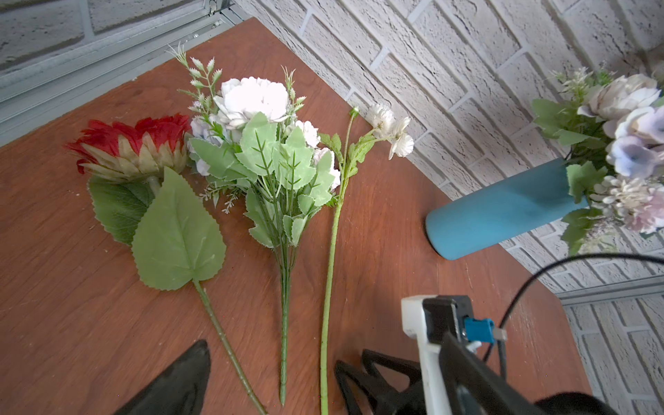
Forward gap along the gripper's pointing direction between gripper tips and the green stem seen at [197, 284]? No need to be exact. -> Approx. 10 cm.
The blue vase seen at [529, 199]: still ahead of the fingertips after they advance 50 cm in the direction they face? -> no
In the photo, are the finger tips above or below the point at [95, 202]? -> In the photo, the finger tips are below the point at [95, 202].
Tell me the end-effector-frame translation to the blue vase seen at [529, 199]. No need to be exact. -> In the gripper's own frame, the offset from the fingertips to the blue vase seen at [529, 199] is 30 cm to the right, 4 cm down and 24 cm forward.
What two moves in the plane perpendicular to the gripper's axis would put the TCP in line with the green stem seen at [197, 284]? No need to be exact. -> Go 11 cm to the left and 5 cm down.
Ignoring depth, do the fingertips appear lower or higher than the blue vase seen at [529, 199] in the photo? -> The fingertips are lower in the photo.
